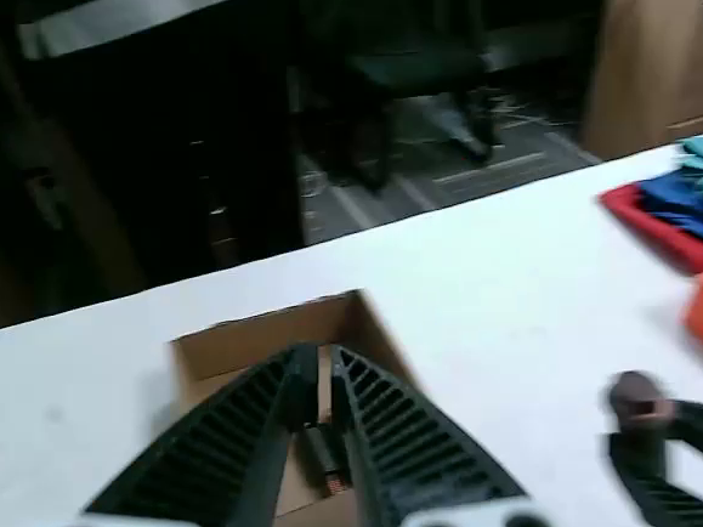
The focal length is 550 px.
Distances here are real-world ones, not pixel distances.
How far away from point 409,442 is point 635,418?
12.3 cm

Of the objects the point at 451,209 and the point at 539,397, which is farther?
the point at 451,209

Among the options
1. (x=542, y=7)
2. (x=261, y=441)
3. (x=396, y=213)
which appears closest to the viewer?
(x=261, y=441)

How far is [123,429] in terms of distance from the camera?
389 mm

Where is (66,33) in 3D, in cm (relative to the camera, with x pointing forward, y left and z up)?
(70.4, 36.6, 29.5)

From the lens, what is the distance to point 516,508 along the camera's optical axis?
7.6cm

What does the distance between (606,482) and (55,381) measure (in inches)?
15.68

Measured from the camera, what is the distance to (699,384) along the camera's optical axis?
0.401 meters

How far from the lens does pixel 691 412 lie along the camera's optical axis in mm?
193

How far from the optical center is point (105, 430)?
38.8cm

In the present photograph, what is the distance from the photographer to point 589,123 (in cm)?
194.2

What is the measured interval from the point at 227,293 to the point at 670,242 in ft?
1.311

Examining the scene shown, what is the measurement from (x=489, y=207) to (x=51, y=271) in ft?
4.083

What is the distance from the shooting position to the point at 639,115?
1.750 metres

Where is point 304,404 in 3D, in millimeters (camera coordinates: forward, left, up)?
(120, 10, -31)

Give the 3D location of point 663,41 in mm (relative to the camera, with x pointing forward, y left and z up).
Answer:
(1597, -900, 639)

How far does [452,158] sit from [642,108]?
0.600 metres

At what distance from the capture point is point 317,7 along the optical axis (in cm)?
149.9

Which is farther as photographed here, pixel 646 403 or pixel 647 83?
pixel 647 83

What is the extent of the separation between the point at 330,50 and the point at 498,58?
86.4cm

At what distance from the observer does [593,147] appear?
195.6cm

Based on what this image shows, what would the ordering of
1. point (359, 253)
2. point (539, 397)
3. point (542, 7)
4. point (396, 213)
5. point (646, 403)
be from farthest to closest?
point (542, 7) → point (396, 213) → point (359, 253) → point (539, 397) → point (646, 403)

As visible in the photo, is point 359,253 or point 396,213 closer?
point 359,253
